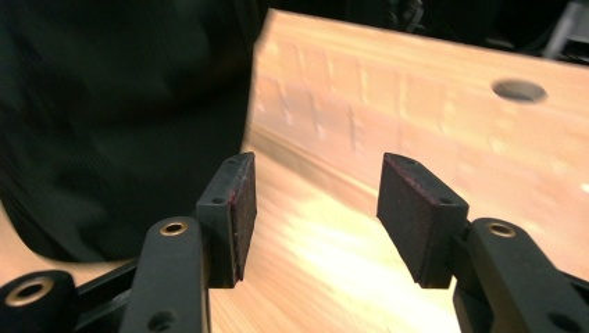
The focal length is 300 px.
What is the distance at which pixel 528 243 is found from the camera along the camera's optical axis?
0.06 meters

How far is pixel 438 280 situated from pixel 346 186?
174mm

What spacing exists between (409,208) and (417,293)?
129 mm

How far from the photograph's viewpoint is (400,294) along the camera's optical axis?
0.19 meters

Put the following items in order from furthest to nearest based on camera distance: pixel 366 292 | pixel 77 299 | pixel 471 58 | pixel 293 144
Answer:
pixel 471 58 → pixel 293 144 → pixel 366 292 → pixel 77 299

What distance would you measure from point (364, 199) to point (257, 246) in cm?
9.1

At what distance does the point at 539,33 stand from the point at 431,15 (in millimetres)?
794

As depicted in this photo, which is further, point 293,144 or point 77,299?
point 293,144

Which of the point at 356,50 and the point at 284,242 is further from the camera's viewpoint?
the point at 356,50

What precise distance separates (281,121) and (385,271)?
0.19m

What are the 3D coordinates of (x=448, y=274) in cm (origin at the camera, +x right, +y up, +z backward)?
(4.0, -2.8, -7.8)

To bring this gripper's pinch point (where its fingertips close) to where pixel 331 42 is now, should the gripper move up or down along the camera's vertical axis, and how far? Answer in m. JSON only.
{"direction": "up", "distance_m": 0.201}

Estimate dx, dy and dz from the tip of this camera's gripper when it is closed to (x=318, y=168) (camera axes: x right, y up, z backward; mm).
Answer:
(13, 4, -158)

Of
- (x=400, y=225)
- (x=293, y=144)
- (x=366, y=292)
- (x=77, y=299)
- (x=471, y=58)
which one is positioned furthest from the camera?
(x=471, y=58)

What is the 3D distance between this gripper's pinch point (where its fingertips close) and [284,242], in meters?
0.12

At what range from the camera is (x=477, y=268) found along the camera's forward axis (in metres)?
0.06

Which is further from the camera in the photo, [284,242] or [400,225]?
[284,242]

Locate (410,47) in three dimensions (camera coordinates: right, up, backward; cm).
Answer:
(17.1, 17.4, -44.1)

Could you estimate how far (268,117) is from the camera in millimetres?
332

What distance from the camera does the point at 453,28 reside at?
6.776 feet

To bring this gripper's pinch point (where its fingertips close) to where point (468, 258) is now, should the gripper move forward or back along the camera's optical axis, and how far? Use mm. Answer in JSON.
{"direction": "back", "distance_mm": 44}

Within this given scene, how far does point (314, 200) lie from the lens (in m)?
0.25

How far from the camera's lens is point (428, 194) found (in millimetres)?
77

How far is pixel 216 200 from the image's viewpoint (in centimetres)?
7.5

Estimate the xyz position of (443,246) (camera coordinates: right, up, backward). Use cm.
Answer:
(3.8, -2.0, -7.5)

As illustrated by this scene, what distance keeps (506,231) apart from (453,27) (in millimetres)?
2458

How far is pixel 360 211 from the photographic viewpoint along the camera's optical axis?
0.766 feet
